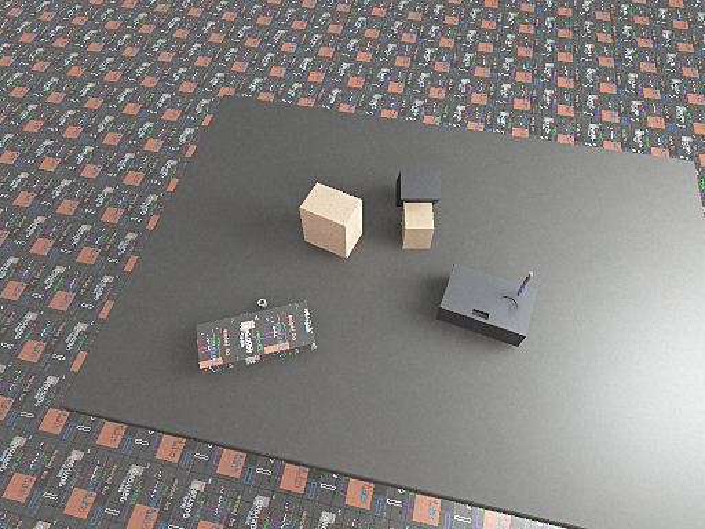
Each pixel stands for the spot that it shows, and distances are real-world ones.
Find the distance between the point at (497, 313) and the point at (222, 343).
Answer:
42.7 cm
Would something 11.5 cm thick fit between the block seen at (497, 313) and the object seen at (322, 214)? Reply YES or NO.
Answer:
YES
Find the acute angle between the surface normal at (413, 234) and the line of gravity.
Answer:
87°
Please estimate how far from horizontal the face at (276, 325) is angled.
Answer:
0°
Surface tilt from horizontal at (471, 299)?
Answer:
0°
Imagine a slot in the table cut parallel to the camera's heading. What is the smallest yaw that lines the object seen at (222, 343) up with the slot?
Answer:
78°
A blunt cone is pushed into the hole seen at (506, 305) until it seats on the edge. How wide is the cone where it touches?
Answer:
3.1 cm
